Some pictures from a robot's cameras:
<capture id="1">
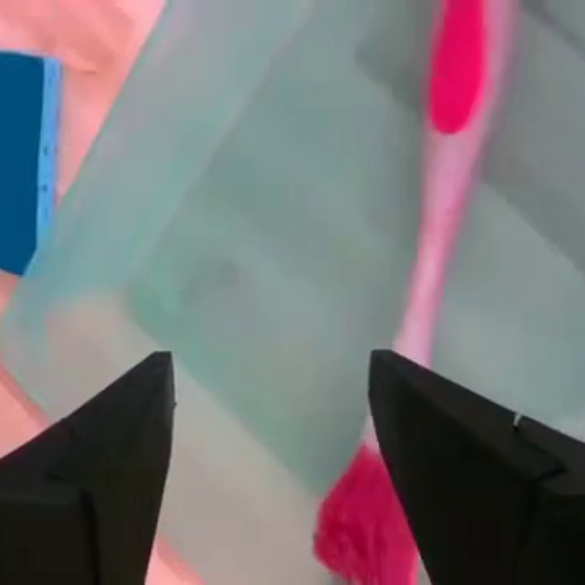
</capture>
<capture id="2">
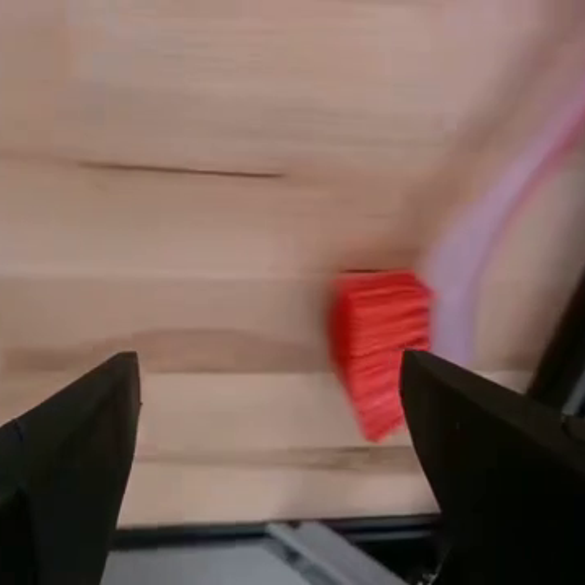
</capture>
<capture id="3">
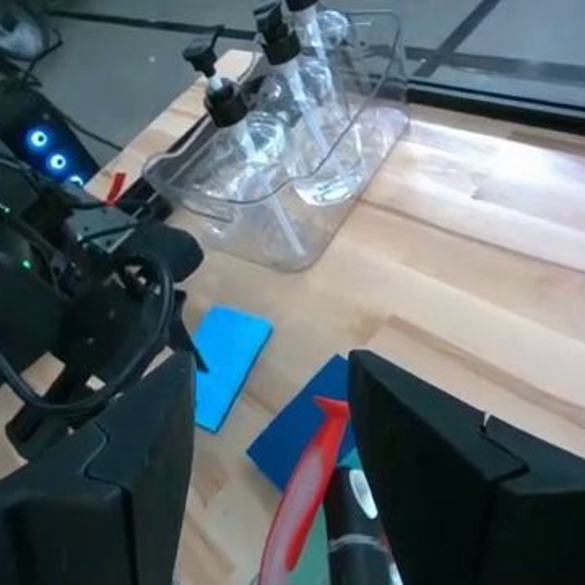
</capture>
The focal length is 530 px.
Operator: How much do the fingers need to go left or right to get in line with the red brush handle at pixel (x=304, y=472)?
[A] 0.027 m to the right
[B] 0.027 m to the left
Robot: A
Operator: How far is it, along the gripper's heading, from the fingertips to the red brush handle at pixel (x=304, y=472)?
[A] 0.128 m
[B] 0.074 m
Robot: A
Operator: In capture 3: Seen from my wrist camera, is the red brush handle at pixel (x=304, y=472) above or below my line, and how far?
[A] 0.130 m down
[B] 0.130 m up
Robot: A
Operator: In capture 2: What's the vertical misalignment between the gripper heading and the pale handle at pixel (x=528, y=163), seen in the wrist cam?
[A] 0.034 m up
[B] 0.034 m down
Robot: A
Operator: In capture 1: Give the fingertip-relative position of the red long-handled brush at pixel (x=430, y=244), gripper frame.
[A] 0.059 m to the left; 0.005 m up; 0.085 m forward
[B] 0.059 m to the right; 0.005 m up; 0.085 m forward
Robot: B
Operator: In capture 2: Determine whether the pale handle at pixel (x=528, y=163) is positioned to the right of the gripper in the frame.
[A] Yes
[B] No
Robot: A
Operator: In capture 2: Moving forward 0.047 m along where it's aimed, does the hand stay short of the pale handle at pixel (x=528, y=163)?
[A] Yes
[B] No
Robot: A
